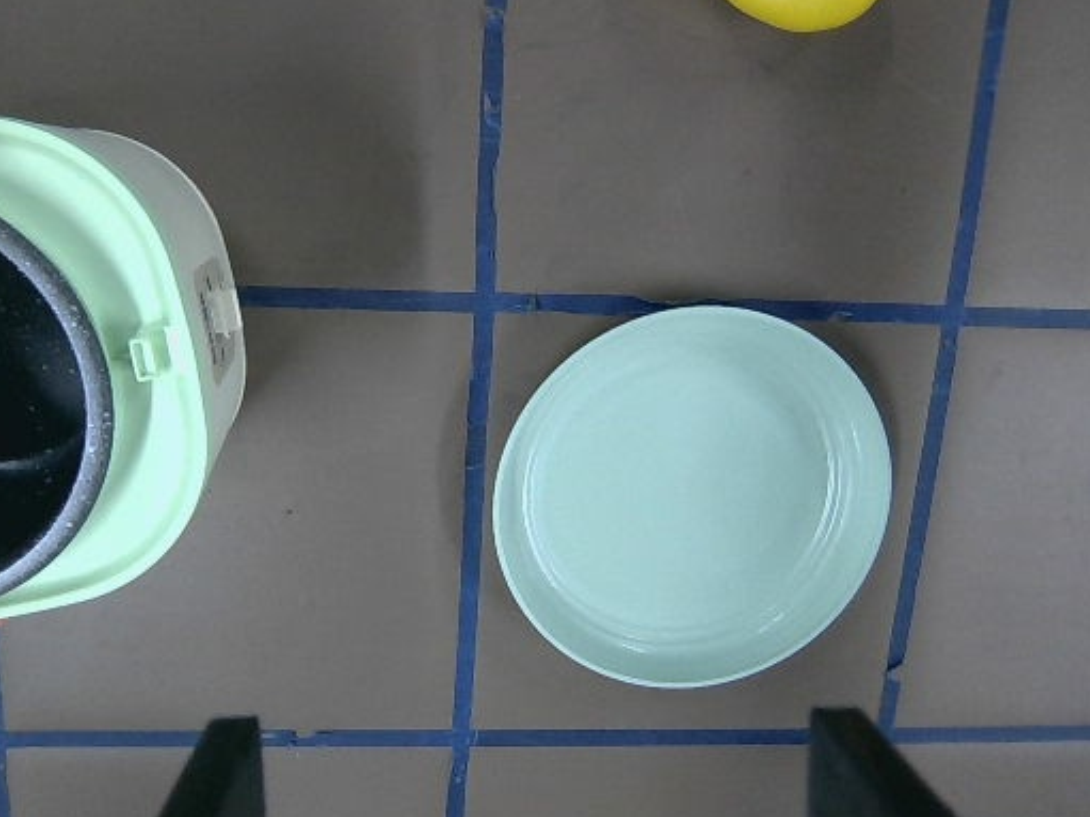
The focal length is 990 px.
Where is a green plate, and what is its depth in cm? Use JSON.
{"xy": [696, 478], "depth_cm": 50.5}
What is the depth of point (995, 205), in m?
0.49
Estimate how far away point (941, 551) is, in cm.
53.2
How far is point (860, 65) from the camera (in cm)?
46.8
